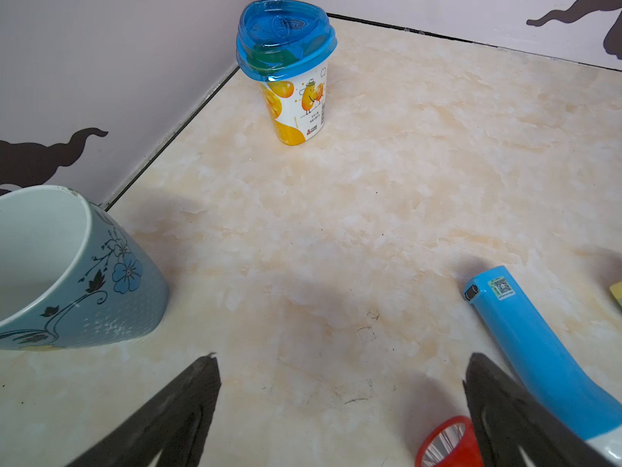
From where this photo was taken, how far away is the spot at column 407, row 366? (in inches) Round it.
I'd estimate 8 inches.
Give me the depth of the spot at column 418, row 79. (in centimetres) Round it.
36 centimetres, roughly.
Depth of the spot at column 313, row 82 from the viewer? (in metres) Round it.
About 0.26 metres from the camera.
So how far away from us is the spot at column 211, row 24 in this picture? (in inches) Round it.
That's 16 inches.
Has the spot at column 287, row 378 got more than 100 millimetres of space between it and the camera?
Yes
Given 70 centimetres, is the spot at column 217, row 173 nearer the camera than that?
Yes
